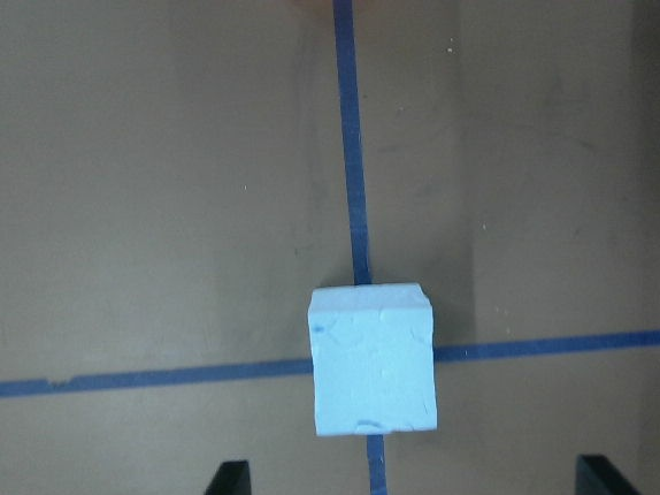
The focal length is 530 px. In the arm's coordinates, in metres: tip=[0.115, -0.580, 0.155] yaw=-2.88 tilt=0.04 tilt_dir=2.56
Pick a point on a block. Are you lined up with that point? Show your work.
Block: at (369, 330)
Where the gripper would land: (390, 369)
Gap right in the image ≈ -0.009 m
Gap up in the image ≈ 0.019 m
Image right, in the arm's axes = (cos(yaw), sin(yaw)) = (cos(-2.88), sin(-2.88)) = (-0.966, -0.259)
Image up, in the arm's axes = (-sin(yaw), cos(yaw)) = (0.259, -0.966)
Move = gap right × image right + gap up × image up = -0.009 × (-0.966, -0.259) + 0.019 × (0.259, -0.966) = (0.014, -0.016) m
New position = tip + move = (0.115, -0.580) + (0.014, -0.016) = (0.129, -0.596) m
Length of the move = √(0.014² + (-0.016)²) = 0.021 m
Lined up (within 0.02 m)? 0.021 ≥ 0.02, so no
